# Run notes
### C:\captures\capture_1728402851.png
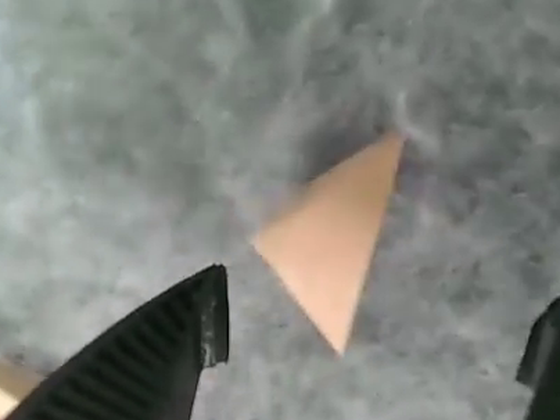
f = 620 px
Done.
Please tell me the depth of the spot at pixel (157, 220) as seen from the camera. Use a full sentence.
Relative to the camera, the spot at pixel (157, 220) sits at a depth of 13.6cm.
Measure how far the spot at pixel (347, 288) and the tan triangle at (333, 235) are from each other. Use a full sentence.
As the crow flies, the spot at pixel (347, 288) to the tan triangle at (333, 235) is 1.2cm.
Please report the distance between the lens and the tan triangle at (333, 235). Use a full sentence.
The photo places the tan triangle at (333, 235) at a depth of 12.8cm.
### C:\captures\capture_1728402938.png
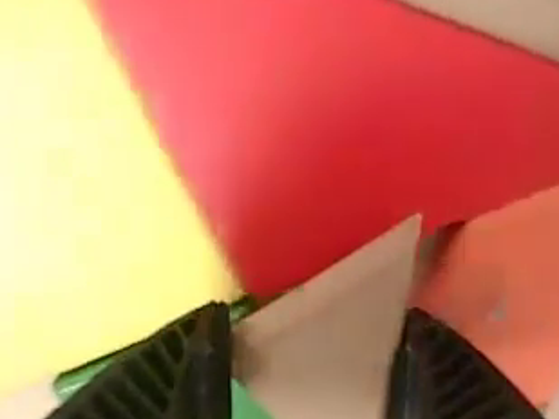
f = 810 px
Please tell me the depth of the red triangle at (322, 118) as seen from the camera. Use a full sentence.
As far as I can tell, the red triangle at (322, 118) is 11.7cm from the camera.
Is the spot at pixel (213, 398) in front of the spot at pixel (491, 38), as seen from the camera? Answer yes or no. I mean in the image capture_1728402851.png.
no
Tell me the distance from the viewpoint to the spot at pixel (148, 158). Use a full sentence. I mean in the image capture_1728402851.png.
Seen from the camera, the spot at pixel (148, 158) lies at a depth of 13.1cm.
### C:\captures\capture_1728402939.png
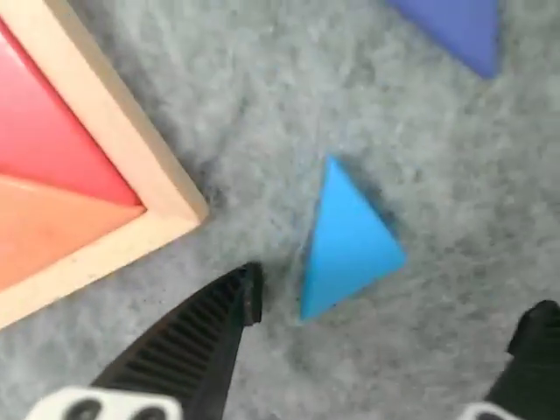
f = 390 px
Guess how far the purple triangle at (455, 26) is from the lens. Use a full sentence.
The depth of the purple triangle at (455, 26) is 7.6cm.
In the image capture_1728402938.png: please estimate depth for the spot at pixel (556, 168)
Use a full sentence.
The spot at pixel (556, 168) lies at roughly 11.7cm from the camera.
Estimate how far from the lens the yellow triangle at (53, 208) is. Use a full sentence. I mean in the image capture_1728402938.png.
Along the camera's viewing axis, the yellow triangle at (53, 208) is 12.5cm out.
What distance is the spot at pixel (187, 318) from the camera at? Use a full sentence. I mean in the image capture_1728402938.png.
The photo places the spot at pixel (187, 318) at a depth of 12.3cm.
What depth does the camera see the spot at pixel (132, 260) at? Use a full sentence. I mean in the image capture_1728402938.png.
From where the picture was taken, the spot at pixel (132, 260) is about 12.7cm away.
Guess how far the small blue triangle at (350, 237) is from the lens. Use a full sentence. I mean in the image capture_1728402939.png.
Measured from the camera, the small blue triangle at (350, 237) is 9.8cm away.
